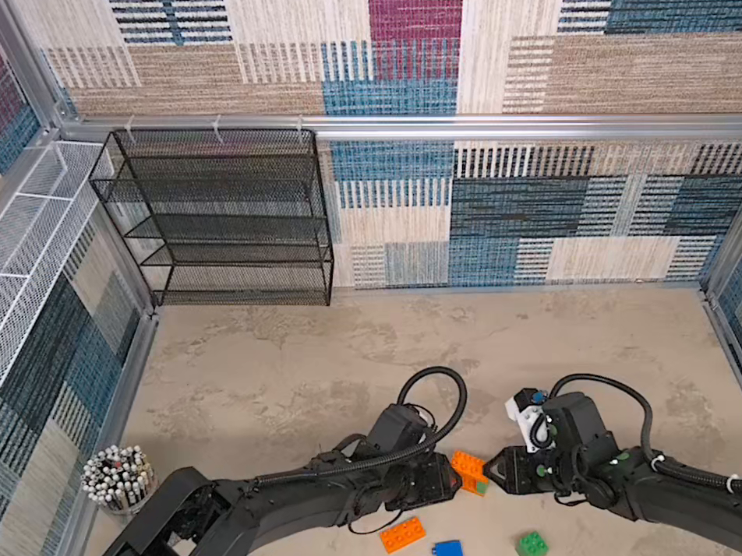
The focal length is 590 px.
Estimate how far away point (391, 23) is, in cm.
85.5
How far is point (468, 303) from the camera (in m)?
1.228
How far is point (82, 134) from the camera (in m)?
0.941
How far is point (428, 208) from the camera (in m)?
1.126
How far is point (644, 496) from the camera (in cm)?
63.3
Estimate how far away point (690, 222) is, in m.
1.157
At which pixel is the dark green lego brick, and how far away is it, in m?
(532, 547), 0.858 m
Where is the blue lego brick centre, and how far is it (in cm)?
(449, 554), 89.5 cm
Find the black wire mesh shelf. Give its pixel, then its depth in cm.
(209, 216), 112.0 cm
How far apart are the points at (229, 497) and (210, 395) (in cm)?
60.6
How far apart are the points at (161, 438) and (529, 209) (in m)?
0.789
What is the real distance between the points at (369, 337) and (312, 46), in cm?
51.5
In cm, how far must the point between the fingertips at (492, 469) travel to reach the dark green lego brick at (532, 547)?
12.7
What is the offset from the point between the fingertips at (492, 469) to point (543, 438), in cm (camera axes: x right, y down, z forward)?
5.8, -6.1, -9.2
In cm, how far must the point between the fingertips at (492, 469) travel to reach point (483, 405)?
16.7
